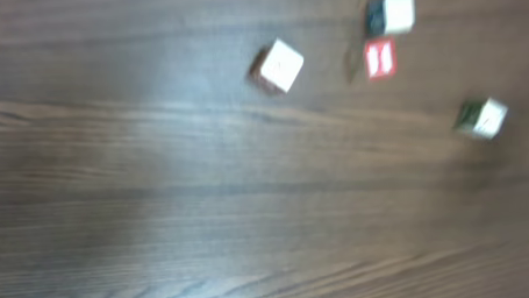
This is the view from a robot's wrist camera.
What would you say the width of the block at (481,116) is (millimetres)?
=> 43 mm.
Depth reading at the block at (481,116) (millimetres)?
=> 399 mm.
